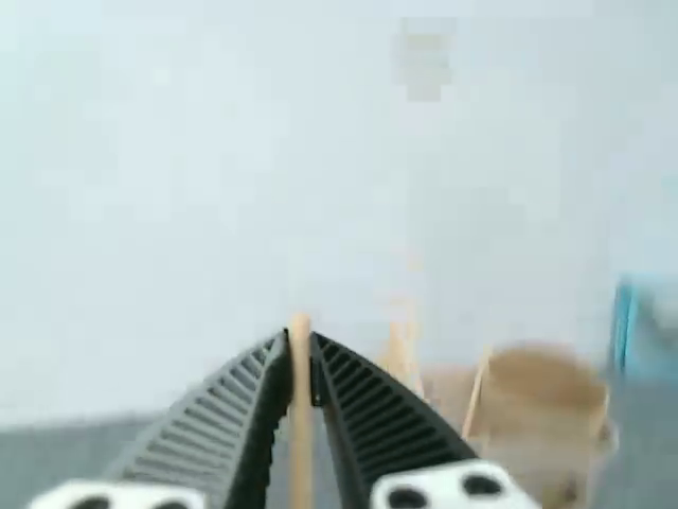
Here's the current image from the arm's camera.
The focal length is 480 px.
What is the depth value of the point at <535, 199>? Round it. -> 52cm.
Is the point at <494, 317> out past 100cm from the camera? Yes or no? -> No.
How far is the point at <51, 268> located from the point at <329, 97>? Round it. -> 31cm.
Taking 63cm as the threshold, is the point at <68, 103> beyond it from the camera? Yes or no? -> No.
So how far away from us is the point at <329, 97> in this picture? Round it. -> 44cm.
Estimate how far from the lens the point at <68, 226> is. Round it. -> 45cm.
In this picture, how far from the camera is the point at <111, 105>? Round it. -> 41cm.
